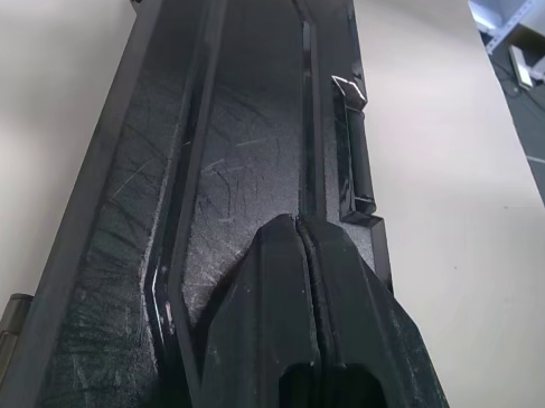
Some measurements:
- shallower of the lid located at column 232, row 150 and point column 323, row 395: point column 323, row 395
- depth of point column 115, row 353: 3 in
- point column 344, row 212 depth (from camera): 4 in
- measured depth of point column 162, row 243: 4 in
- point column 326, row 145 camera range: 5 in
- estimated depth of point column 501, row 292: 6 in
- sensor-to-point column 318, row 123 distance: 5 in
